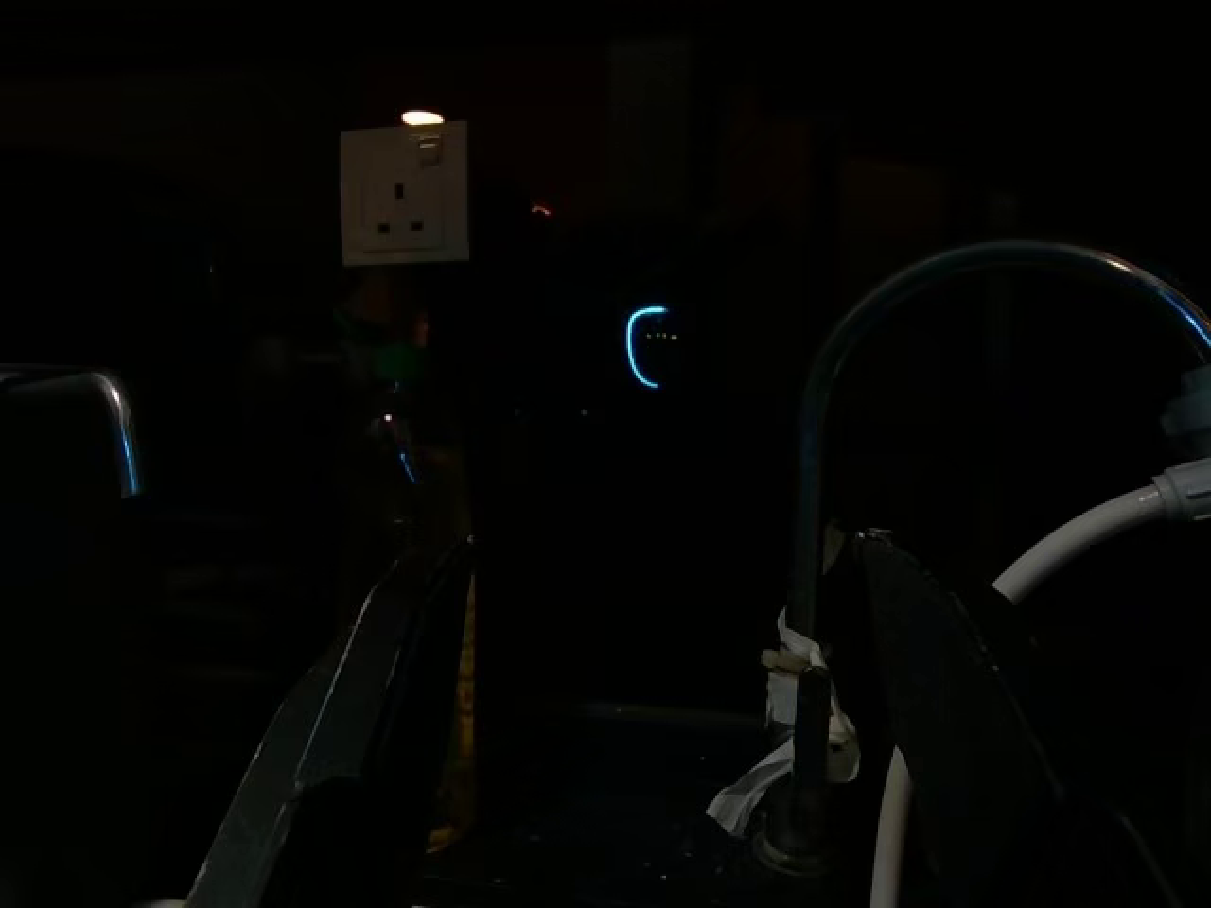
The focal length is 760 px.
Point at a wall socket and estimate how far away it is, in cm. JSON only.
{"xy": [402, 171], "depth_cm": 44.8}
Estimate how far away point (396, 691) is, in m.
0.074
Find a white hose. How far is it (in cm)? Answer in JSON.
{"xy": [1141, 506], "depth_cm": 29.3}
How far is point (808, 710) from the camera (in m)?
0.345
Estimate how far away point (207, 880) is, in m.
0.061
